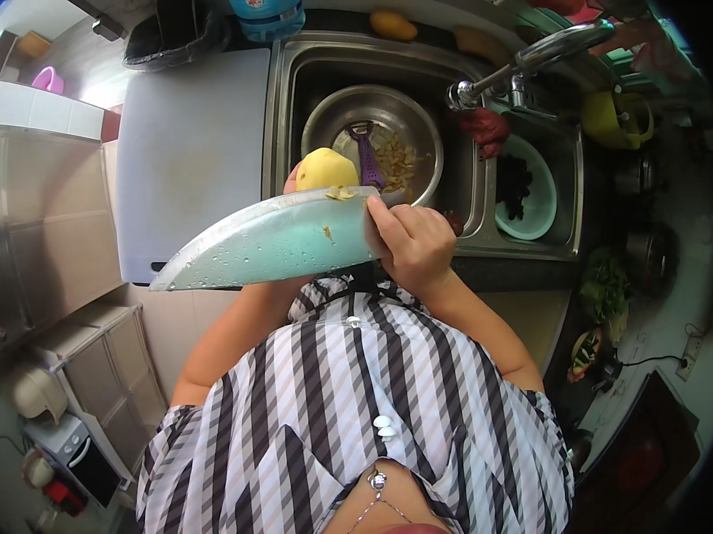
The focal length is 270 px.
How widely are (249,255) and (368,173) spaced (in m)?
0.522

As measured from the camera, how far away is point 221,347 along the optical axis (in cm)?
27.4

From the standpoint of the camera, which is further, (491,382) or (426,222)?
(426,222)

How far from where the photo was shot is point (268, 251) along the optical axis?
0.702ft

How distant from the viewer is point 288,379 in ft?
0.608

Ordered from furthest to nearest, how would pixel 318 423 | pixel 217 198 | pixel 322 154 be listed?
pixel 217 198, pixel 322 154, pixel 318 423

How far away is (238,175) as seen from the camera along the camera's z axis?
40.7 cm

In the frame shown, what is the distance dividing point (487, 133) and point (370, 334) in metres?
0.482

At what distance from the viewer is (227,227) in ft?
0.659

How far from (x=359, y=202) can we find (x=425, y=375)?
0.175m

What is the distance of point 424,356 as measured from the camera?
8.36 inches

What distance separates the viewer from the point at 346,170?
27.0 centimetres

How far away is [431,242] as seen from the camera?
0.267 m

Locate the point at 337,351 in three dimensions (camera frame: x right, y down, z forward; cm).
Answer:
(-1.4, 6.6, 20.4)

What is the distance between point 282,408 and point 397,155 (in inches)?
26.32

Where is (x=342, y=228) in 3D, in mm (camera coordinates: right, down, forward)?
(-13, -37, 256)

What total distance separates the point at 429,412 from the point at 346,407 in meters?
0.062

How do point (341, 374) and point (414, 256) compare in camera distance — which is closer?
point (341, 374)

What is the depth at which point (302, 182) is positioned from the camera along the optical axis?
0.267 metres

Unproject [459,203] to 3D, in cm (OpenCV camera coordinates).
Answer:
(24.4, -14.9, 60.3)

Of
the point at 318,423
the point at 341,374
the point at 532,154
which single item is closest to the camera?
the point at 318,423

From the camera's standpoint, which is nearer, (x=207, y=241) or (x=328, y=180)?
(x=207, y=241)

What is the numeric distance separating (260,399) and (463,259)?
18.46 inches
